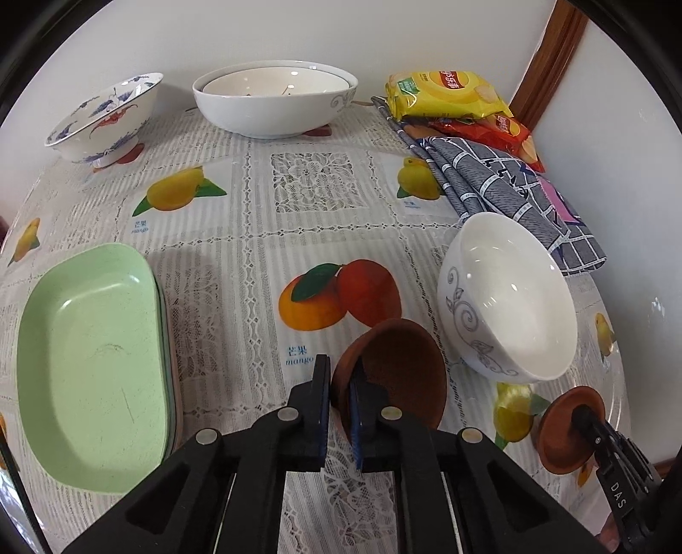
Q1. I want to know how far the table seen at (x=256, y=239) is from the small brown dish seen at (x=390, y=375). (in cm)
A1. about 13.4 centimetres

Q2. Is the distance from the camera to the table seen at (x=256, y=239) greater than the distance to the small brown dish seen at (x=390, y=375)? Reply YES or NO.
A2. YES

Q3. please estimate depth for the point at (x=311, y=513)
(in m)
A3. about 0.111 metres

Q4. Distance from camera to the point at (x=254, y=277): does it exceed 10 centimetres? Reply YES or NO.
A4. YES

